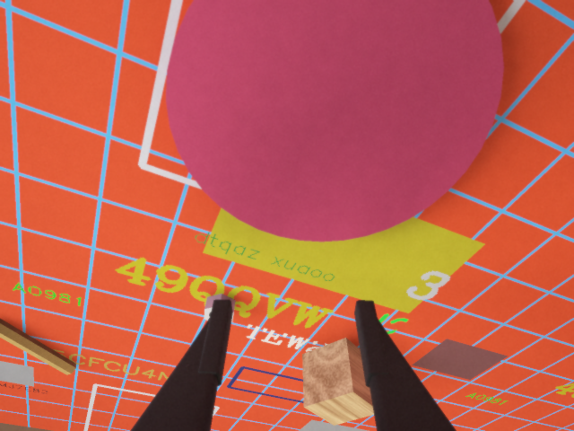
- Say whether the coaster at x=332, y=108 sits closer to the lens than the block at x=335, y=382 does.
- Yes
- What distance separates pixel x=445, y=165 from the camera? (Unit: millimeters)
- Close to 114 mm.
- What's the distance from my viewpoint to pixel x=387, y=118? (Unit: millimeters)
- The depth is 104 mm.
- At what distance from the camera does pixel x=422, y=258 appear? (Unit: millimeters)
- Close to 147 mm.
